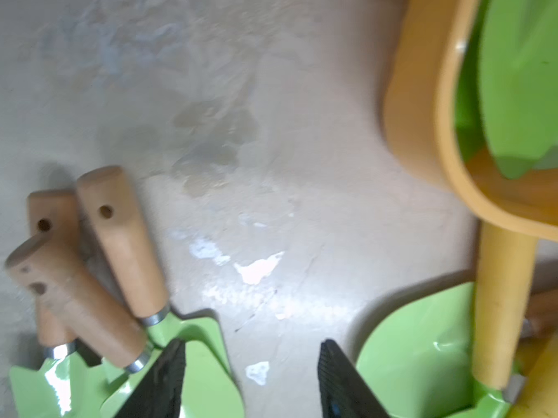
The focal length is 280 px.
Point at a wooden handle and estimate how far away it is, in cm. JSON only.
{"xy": [107, 195], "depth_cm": 12.8}
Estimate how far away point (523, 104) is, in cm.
14.9
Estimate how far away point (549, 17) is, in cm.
14.5
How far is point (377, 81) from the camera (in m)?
0.160
